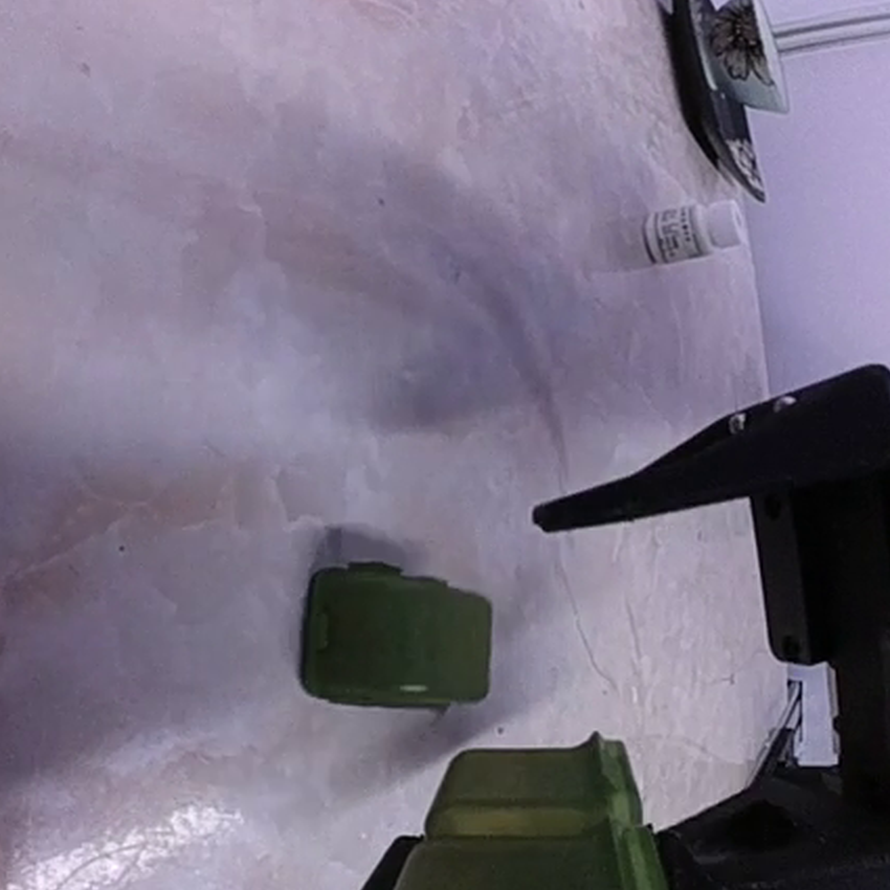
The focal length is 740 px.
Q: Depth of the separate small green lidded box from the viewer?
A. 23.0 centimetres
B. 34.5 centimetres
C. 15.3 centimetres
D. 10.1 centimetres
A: C
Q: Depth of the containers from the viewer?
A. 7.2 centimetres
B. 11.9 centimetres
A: A
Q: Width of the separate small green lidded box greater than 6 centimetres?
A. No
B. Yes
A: A
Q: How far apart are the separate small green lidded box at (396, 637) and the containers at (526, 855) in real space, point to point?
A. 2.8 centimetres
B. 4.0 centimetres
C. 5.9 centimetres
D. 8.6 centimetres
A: D
